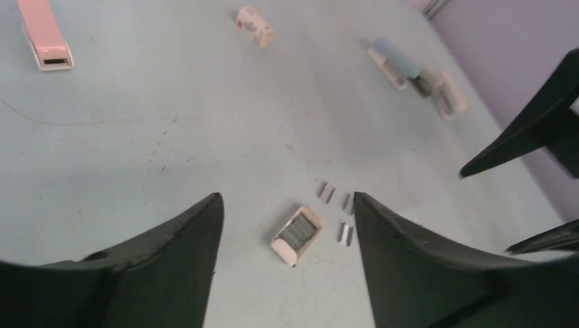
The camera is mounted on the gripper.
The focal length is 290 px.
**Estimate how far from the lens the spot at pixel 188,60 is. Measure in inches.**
14 in

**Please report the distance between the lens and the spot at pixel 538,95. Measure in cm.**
23 cm

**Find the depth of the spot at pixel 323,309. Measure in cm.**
29 cm

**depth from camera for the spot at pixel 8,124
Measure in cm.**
24 cm

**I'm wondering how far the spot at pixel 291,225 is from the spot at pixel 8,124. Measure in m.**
0.26 m

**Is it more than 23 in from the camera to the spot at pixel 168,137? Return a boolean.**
false

